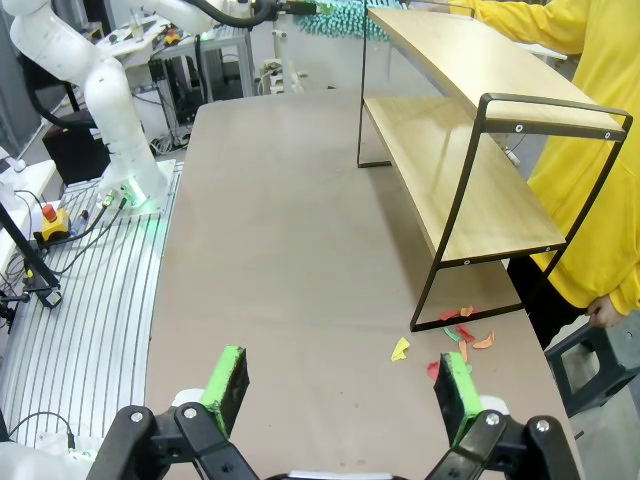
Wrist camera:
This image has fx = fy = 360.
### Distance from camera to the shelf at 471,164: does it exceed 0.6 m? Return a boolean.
False

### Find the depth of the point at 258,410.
0.451 m, roughly.

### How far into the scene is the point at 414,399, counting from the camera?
It's roughly 0.425 m from the lens.

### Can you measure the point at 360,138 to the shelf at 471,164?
Straight line: 0.544 m.

